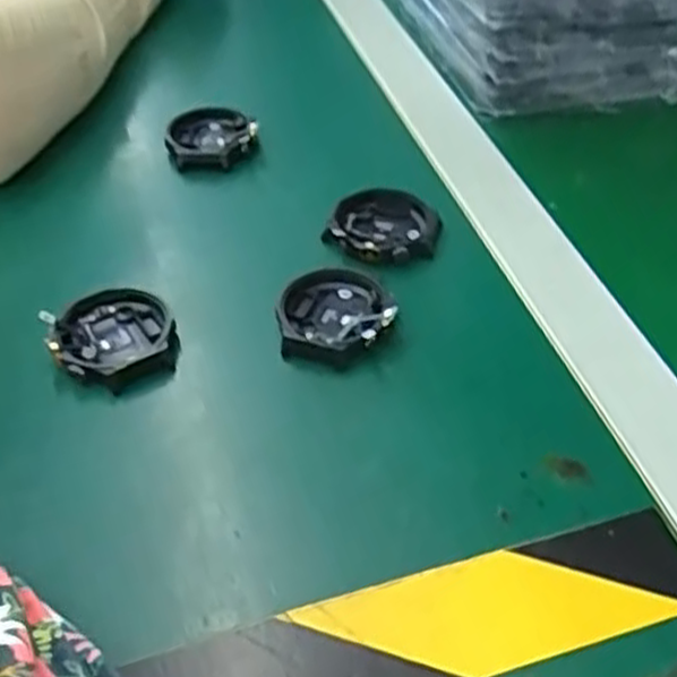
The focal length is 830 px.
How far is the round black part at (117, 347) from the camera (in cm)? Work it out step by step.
Opposite edges: (54, 360), (175, 320)
Real size ≈ 5.5 cm
Size in the image = sqrt((175 - 54)^2 + (360 - 320)^2) = 127 px
Depth = focal length * real size / size in the image = 830 * 5.5 / 127 = 35.9 cm
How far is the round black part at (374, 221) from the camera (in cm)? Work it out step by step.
Opposite edges: (321, 233), (440, 233)
Real size ≈ 5.9 cm
Size in the image = 440 - 321 = 119 px
Depth = focal length * real size / size in the image = 830 * 5.9 / 119 = 41.2 cm
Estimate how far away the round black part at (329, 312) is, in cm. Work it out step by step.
Opposite edges: (276, 315), (398, 315)
Real size ≈ 5.4 cm
Size in the image = 398 - 276 = 122 px
Depth = focal length * real size / size in the image = 830 * 5.4 / 122 = 36.7 cm
